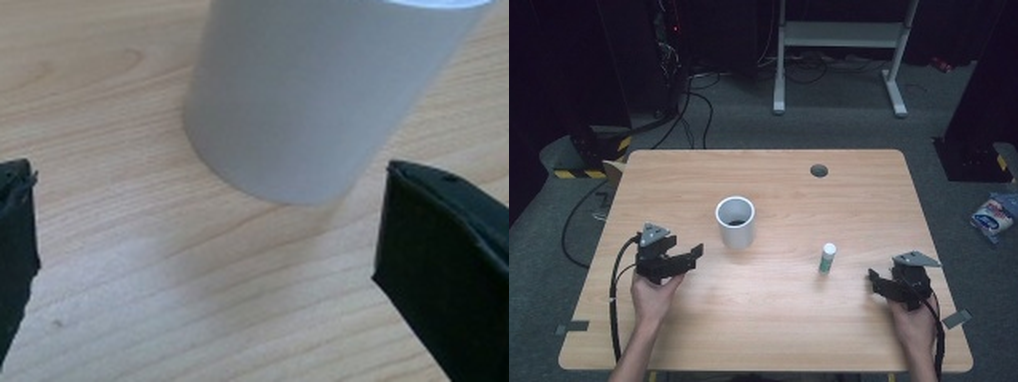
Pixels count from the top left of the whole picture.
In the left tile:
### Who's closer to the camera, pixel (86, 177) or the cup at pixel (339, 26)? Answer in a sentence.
Of pixel (86, 177) and the cup at pixel (339, 26), the lower depth value goes to the cup at pixel (339, 26).

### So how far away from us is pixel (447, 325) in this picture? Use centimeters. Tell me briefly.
The camera is separated from pixel (447, 325) by 8.9 centimeters.

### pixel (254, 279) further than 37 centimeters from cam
no

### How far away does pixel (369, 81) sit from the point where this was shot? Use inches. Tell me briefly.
Measured from the camera, pixel (369, 81) is 6.7 inches away.

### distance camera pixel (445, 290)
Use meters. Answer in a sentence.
From the viewpoint of this photo, pixel (445, 290) is 0.089 meters away.

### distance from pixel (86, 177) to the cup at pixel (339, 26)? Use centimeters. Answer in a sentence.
The cup at pixel (339, 26) lies at a distance from pixel (86, 177) of about 10.6 centimeters.

